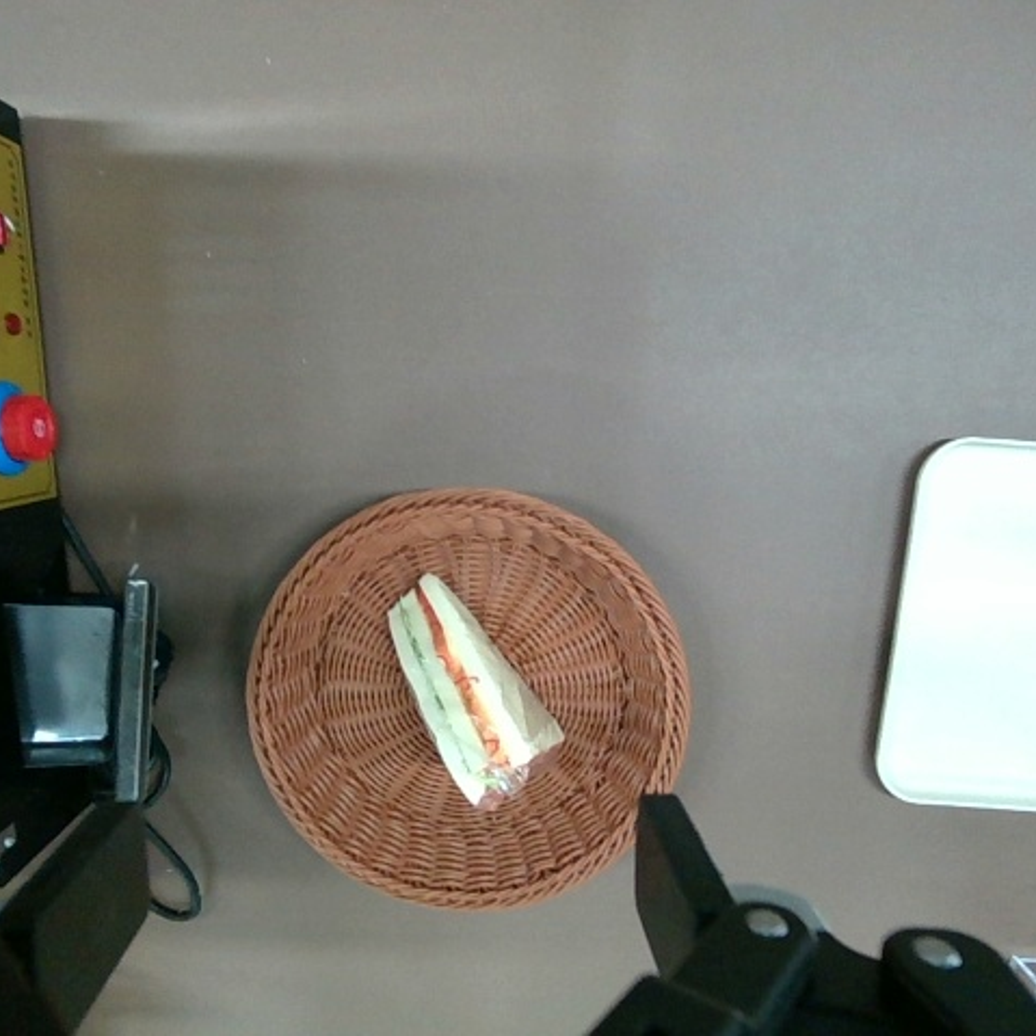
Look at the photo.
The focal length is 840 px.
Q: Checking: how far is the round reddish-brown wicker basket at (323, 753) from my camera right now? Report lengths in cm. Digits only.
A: 59
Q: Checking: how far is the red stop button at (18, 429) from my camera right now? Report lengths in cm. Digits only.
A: 51
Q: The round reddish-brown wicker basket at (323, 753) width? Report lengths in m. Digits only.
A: 0.29
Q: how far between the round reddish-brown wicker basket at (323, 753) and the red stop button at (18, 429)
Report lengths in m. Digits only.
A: 0.29
